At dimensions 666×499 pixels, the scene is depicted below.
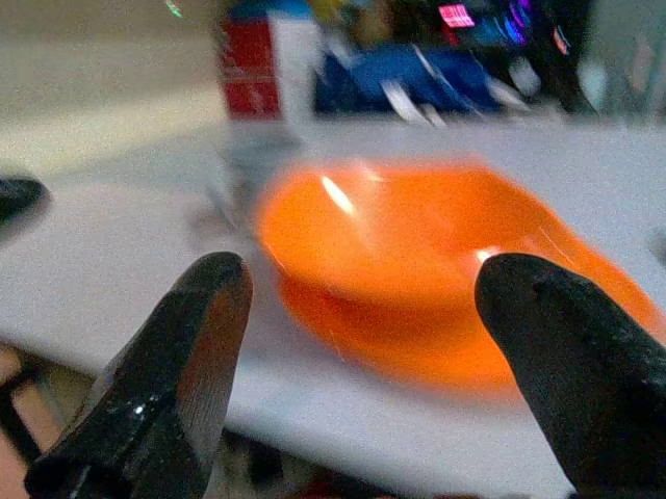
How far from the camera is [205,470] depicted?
0.231 feet

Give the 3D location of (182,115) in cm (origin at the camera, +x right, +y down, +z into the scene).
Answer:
(-31.0, -27.1, 87.4)

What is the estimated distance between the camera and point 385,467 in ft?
0.558

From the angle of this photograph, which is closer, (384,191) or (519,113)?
(384,191)

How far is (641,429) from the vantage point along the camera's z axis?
0.188ft

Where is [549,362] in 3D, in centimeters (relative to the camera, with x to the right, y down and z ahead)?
(3.9, 2.1, 7.5)

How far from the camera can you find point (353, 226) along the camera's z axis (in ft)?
1.009

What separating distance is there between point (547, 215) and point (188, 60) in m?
0.836

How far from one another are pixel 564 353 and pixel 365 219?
0.798 feet

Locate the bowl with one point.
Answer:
[416,260]

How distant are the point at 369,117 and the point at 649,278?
621mm

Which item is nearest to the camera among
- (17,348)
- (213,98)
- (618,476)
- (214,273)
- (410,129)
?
(618,476)

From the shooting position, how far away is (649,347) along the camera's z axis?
62mm

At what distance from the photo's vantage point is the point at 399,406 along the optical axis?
19.2 cm

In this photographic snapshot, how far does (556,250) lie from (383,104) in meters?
0.753

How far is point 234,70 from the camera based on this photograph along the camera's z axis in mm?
945

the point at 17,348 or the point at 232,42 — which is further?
the point at 232,42

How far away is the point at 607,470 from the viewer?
0.063 m
